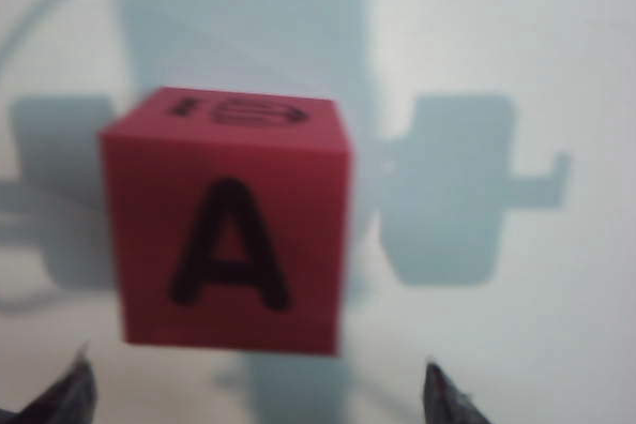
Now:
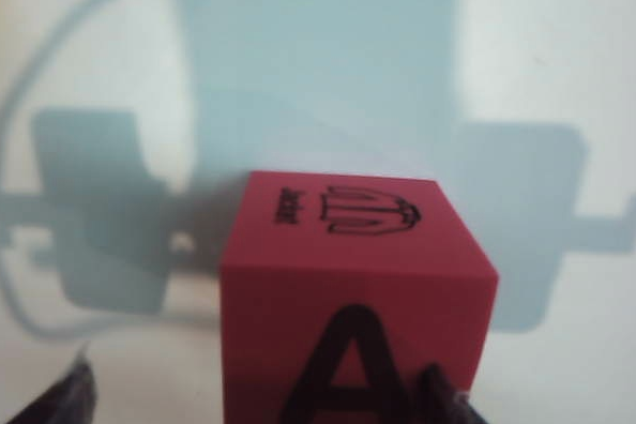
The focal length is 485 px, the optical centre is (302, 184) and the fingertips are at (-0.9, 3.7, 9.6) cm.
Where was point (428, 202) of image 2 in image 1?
[317, 111]
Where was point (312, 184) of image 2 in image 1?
[214, 96]
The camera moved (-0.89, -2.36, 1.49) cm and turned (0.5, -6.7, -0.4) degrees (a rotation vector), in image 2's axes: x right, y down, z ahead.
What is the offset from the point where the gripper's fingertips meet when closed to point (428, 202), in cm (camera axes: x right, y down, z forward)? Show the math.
Match in image 1: (317, 111)
Lens distortion: small
Without the rotation = (317, 111) rotated by (-0.5, 6.7, 0.4) degrees = (375, 115)
Shift in y = 115 - 202 = -87 px
Pixels from centre = 115 - 184 = -69 px
Depth = (focal length * move down - pixels from centre * move ahead) / shift = (485 * (-2.36) - (-69) * 1.49) / (-87) = (-1144.6 - (-102.81)) / (-87) = -1041.79 / (-87) = 12.0 cm
Right of the camera = (x - centre x) * depth / focal length = (428 - 302) * 12.0 / 485 = 3.1 cm
Down from the camera = (y - centre y) * depth / focal length = (202 - 184) * 12.0 / 485 = 0.4 cm
From the fingertips = (right, down, depth) - fingertips = (3.1, 0.4, 12.0) - (-0.9, 3.7, 9.6) = (4.0, -3.3, 2.4) cm
Between the fingers? no
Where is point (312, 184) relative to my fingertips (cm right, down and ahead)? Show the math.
Match in image 1: (214, 96)
Lens distortion: small
Without the rotation = (214, 96) rotated by (-0.5, 6.7, 0.4) degrees = (272, 101)
Shift in y = 101 - 184 = -83 px
Pixels from centre = 101 - 184 = -83 px
Depth = (focal length * move down - pixels from centre * move ahead) / shift = (485 * (-2.36) - (-83) * 1.49) / (-83) = (-1144.6 - (-123.67)) / (-83) = -1020.93 / (-83) = 12.3 cm
Right of the camera = (x - centre x) * depth / focal length = (312 - 302) * 12.3 / 485 = 0.3 cm
Down from the camera = (y - centre y) * depth / focal length = (184 - 184) * 12.3 / 485 = 0.0 cm
From the fingertips = (right, down, depth) - fingertips = (0.3, 0.0, 12.3) - (-0.9, 3.7, 9.6) = (1.2, -3.7, 2.7) cm
Between the fingers? no
